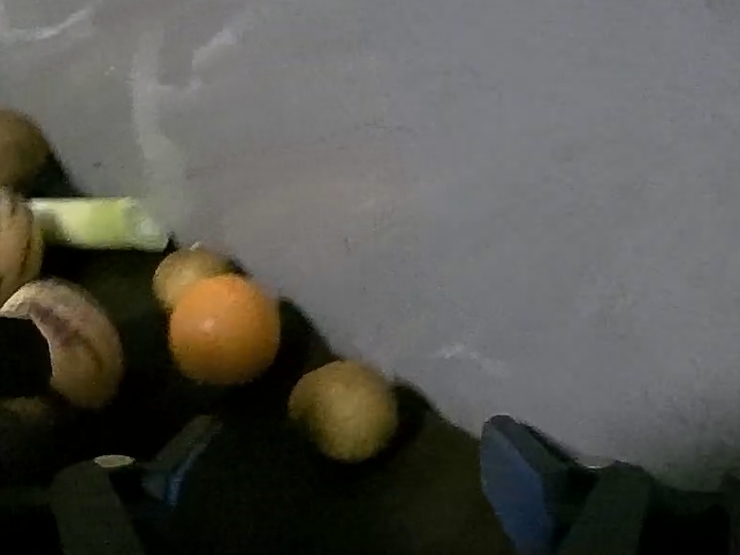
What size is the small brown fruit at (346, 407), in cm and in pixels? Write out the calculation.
True size ~ 2.7 cm
Edge pixels: (312, 369), (385, 450)
Apparent size = sqrt((385 - 312)**2 + (450 - 369)**2) = 109 px
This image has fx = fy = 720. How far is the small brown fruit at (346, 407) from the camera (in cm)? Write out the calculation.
Depth = focal length * true size / apparent size = 720 * 2.7 / 109 = 17.8 cm
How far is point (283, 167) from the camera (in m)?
0.17
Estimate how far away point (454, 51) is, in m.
0.10
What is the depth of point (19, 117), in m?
0.34
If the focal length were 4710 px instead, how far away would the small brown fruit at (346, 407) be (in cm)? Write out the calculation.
Depth = focal length * true size / apparent size = 4710 * 2.7 / 109 = 116.7 cm
